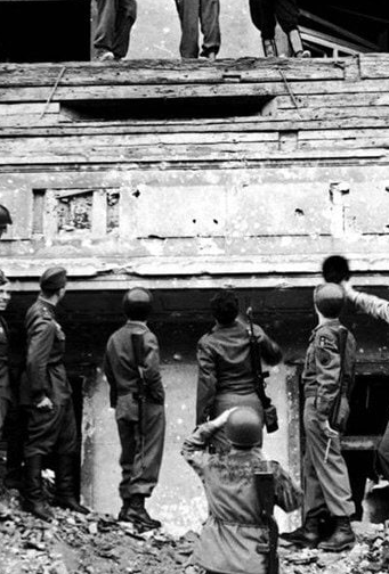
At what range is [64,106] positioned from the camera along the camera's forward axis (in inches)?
608

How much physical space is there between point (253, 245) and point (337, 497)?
2.53 meters

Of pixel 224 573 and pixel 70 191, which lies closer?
pixel 224 573

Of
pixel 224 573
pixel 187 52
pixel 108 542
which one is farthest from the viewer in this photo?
pixel 187 52

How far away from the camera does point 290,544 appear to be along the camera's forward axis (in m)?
13.3

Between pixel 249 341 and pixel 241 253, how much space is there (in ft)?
4.55

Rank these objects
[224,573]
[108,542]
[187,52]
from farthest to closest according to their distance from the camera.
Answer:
[187,52]
[108,542]
[224,573]

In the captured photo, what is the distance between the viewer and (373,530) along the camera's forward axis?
44.8 feet

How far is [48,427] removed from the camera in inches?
527

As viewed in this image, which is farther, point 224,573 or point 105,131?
point 105,131

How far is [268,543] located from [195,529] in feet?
11.0

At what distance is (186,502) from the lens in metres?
14.6

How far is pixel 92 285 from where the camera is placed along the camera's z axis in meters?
14.4

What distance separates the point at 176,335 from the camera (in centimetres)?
1506

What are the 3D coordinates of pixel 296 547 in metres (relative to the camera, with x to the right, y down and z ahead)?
(0.77, 1.99, 13.24)

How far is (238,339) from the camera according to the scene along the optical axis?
44.0 ft

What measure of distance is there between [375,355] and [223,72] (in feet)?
9.39

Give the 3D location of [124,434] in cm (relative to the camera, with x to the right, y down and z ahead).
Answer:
(-55, 116, 1355)

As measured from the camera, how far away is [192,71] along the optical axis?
15373 millimetres

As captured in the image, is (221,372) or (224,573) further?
(221,372)

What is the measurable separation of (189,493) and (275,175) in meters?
2.80

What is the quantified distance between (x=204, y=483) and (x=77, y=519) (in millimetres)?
2492

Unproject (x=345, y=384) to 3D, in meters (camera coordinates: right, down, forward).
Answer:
(1.15, 0.75, 13.28)
